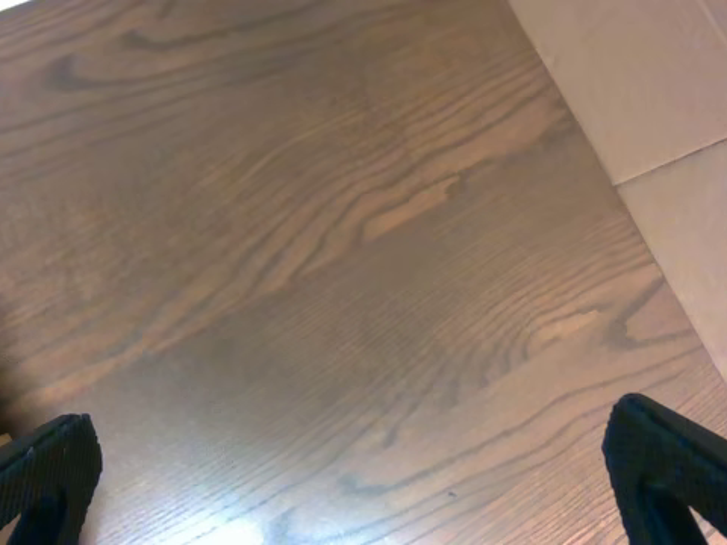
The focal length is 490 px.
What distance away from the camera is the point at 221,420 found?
433 millimetres

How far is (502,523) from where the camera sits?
47.5 cm

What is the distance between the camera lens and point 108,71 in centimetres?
44.9

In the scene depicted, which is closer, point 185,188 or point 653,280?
point 185,188

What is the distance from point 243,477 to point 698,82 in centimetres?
52.8

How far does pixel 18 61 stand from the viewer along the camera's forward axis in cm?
43.3

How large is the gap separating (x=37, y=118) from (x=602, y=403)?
2.009 ft

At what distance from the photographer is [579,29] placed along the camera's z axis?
1.663ft

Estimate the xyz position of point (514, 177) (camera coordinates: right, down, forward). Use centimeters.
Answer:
(15.6, -9.9, 52.4)

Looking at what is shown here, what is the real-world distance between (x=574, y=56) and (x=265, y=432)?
0.488 meters

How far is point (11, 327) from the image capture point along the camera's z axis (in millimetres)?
405

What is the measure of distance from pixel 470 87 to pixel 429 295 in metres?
0.228

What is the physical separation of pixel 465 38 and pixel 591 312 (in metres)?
0.319

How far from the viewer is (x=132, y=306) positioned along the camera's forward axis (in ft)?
1.405

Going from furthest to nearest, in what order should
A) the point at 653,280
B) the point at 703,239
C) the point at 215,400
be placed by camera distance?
1. the point at 653,280
2. the point at 703,239
3. the point at 215,400

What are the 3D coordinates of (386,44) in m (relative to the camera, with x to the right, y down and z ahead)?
(0.024, -0.238, 0.513)

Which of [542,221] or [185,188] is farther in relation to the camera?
[542,221]

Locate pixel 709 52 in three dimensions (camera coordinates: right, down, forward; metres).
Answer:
(0.288, -0.184, 0.426)

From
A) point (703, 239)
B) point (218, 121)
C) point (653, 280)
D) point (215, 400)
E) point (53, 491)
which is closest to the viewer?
point (53, 491)

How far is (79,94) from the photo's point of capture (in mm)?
441

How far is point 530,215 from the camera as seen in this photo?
0.522m

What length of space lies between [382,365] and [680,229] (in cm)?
33.2

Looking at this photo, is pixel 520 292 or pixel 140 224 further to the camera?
pixel 520 292
